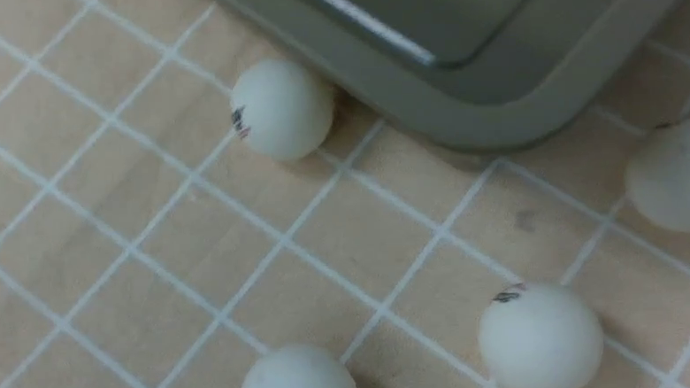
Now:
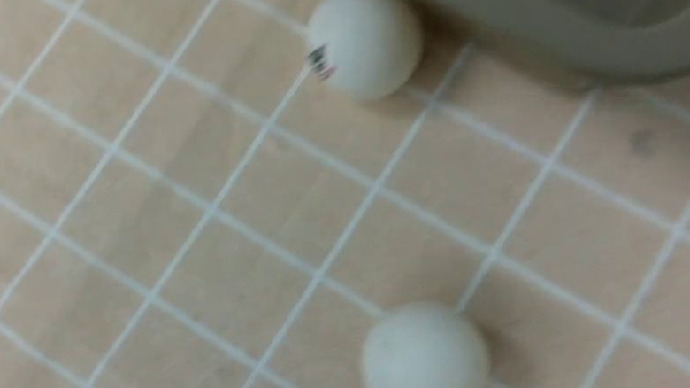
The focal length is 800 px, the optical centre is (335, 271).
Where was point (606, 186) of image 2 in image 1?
[489, 257]
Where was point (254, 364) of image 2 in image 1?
out of view
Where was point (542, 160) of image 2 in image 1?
[435, 228]
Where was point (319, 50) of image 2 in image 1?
[238, 112]
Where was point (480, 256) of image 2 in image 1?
[370, 311]
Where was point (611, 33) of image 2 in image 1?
[459, 109]
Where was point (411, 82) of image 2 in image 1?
[324, 149]
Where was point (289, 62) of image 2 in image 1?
[220, 123]
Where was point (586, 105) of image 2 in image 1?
[480, 183]
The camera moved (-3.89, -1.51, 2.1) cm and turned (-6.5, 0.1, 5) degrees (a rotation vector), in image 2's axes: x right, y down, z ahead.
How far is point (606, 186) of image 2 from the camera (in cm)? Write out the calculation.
In image 1: (489, 257)
Lens distortion: small
Corrected for the turn = (489, 257) rotated by (6.5, -0.1, -5) degrees = (483, 152)
Disparity in x = 483 − 606 = -123 px
Pixels from centre = 483 − 335 = 148 px
Depth = (focal length × move right − pixels from centre × move ahead) / disparity = (800 × (-3.89) − 148 × 2.1) / (-123) = (-3112 − 310.8) / (-123) = -3422.8 / (-123) = 27.8 cm
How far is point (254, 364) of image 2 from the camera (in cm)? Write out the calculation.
In image 1: out of view, so can't triangulate
Depth by eye ≈ 28.3 cm
